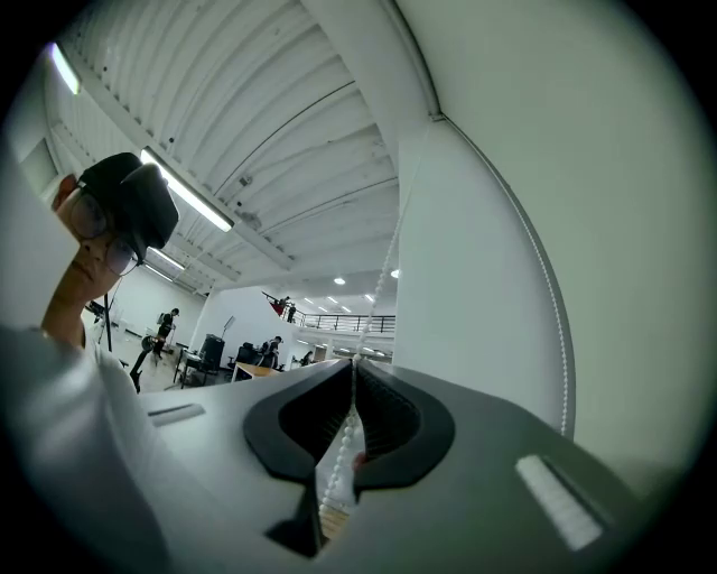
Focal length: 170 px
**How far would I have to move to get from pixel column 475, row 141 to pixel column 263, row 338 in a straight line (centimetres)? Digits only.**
512.0

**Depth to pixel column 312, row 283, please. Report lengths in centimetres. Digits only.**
392.4

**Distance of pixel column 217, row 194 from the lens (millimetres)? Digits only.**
1355

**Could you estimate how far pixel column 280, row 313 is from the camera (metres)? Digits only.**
4.420

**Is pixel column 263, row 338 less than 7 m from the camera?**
yes

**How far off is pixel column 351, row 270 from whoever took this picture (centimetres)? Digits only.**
190.1

